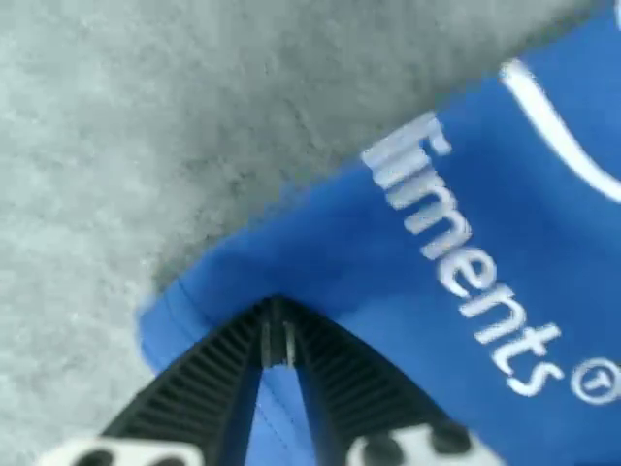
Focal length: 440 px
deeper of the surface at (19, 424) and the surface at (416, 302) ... The surface at (19, 424)
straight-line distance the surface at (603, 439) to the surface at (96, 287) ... 0.154 metres
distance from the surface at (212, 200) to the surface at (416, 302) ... 0.061 metres
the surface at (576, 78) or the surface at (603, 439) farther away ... The surface at (603, 439)
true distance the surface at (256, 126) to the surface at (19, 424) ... 0.126 metres
